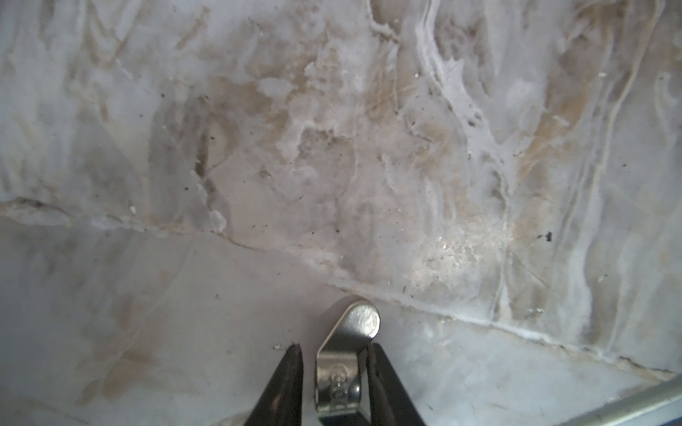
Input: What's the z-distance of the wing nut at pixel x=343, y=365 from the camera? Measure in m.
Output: Approximately 0.090 meters.
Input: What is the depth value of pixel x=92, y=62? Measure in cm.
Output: Approximately 9.2 centimeters.
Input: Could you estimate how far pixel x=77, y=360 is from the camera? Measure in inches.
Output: Approximately 4.2 inches.
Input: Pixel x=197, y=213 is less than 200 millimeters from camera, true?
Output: Yes.
